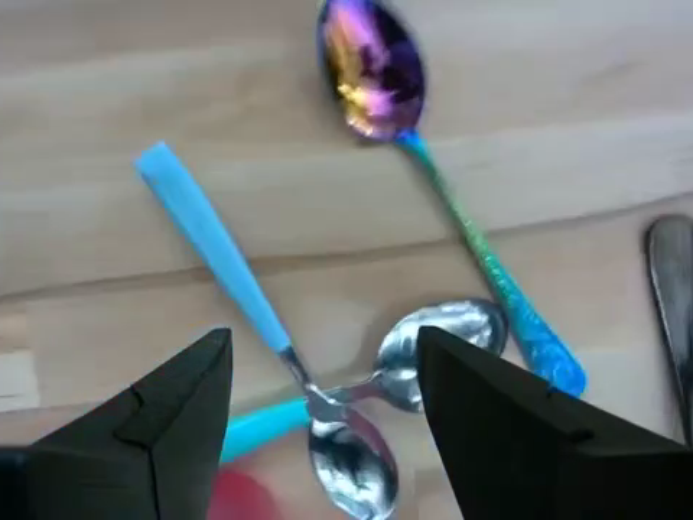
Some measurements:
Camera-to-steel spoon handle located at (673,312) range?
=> 182 millimetres from the camera.
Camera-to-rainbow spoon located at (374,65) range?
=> 158 millimetres from the camera.
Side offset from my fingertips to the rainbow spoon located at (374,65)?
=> Approximately 20 millimetres right.
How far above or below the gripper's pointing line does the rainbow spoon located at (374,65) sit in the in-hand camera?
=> That's 65 millimetres up, gripper frame.
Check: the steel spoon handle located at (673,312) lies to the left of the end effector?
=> no
